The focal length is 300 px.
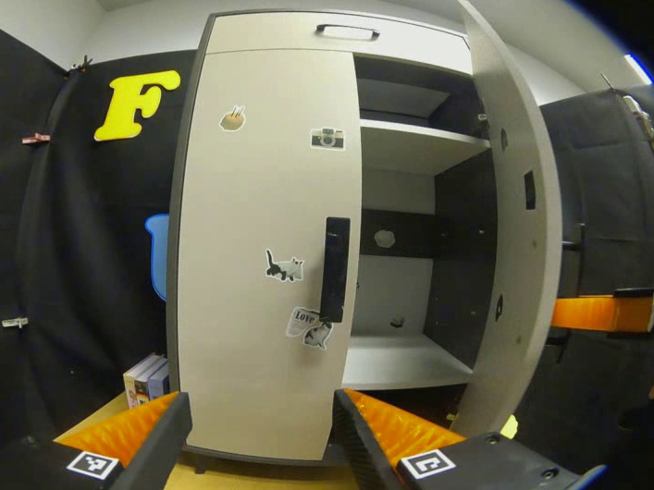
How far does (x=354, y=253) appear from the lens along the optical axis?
40.3 centimetres

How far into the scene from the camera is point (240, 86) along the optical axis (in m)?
0.396

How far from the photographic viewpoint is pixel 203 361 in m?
0.389

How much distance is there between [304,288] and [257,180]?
0.602 feet

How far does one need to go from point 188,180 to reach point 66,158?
745 millimetres

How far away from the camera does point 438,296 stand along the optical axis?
66.7 cm

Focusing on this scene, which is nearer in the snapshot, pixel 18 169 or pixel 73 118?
pixel 18 169

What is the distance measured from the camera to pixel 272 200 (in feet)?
1.307

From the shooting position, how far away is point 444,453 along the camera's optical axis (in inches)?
2.77

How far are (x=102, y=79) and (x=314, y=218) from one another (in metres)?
1.069

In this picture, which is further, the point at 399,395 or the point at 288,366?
the point at 399,395

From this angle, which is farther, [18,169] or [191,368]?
[18,169]

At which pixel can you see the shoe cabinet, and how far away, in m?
(264, 42), 0.401 m

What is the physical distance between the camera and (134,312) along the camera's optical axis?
0.738 m

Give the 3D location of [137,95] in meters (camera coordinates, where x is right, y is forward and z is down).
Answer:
(-0.602, 0.733, -0.600)

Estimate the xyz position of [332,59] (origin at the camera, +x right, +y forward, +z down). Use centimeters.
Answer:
(3.0, 41.1, -35.3)

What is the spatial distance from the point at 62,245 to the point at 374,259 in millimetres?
949

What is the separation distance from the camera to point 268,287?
0.397m
